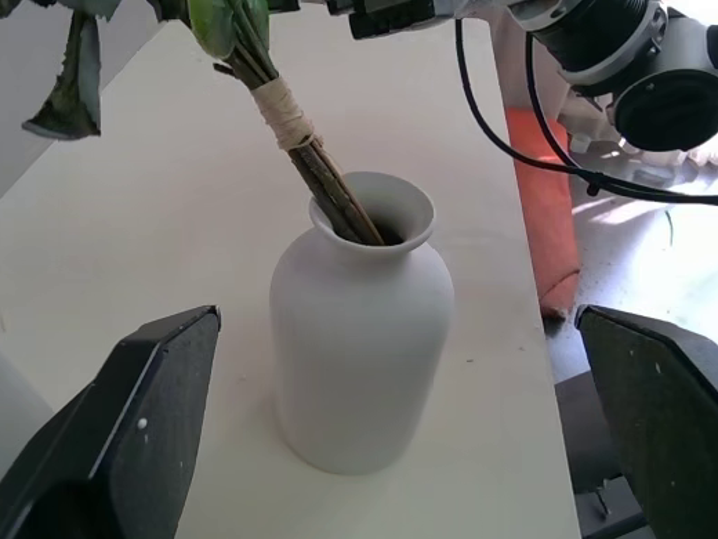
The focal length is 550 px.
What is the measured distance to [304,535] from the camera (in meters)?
0.241

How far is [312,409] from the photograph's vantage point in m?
0.230

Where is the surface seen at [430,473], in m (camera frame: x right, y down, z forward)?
(0.035, 0.101, 0.267)

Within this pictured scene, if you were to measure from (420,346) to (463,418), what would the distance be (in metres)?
0.099

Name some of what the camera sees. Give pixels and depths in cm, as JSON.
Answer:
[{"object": "squat vase", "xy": [359, 347], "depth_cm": 20.1}]

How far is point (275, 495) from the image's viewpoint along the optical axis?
25.4 centimetres

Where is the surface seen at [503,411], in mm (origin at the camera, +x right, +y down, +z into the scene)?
(79, 77, 296)

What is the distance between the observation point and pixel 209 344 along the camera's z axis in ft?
0.327

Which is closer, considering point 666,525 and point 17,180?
point 666,525

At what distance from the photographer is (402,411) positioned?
0.237 m

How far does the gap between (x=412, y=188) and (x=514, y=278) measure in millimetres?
186

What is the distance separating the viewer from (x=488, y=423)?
0.949 feet

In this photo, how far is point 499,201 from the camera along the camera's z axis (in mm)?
437

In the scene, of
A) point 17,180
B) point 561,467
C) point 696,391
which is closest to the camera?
point 696,391

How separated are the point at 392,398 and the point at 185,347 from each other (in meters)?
0.152

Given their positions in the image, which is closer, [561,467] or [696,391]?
[696,391]

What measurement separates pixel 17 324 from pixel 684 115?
1.362 ft

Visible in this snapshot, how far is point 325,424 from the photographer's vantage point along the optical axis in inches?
9.22
